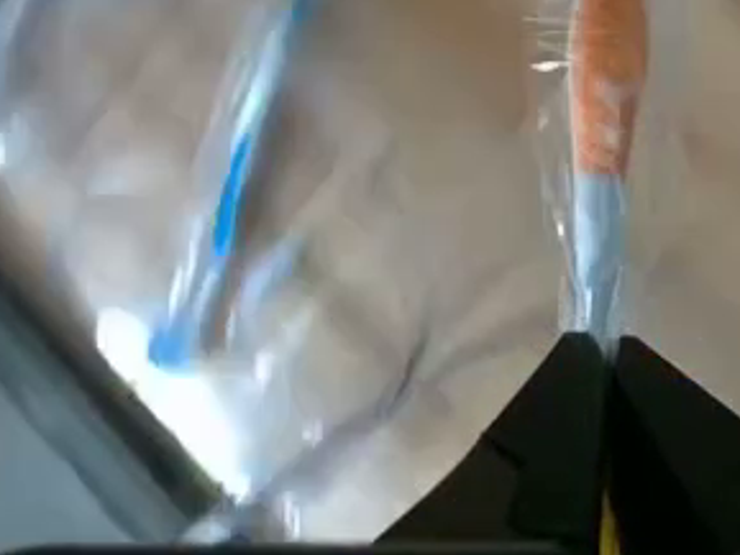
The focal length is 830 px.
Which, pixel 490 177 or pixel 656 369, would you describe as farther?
pixel 490 177

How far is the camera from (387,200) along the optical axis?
318 millimetres

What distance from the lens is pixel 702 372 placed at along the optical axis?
10.52 inches

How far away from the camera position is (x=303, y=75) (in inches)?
12.63

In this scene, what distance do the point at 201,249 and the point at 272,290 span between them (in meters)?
0.038

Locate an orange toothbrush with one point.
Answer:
(600, 70)

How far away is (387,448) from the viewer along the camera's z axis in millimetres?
354

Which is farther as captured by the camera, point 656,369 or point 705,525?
point 656,369

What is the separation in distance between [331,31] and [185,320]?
6.03 inches

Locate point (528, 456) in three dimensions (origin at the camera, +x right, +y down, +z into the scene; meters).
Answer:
(0.013, 0.015, 0.070)

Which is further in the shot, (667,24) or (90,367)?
(90,367)

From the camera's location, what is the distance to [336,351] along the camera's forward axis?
35.4cm

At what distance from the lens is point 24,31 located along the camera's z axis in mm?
382

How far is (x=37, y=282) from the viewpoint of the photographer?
0.438 meters

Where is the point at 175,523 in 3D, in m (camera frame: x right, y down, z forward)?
(-0.087, 0.114, 0.418)

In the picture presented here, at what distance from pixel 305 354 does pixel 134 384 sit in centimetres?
10.4

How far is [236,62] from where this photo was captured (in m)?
0.335

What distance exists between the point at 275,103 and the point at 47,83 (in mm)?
120
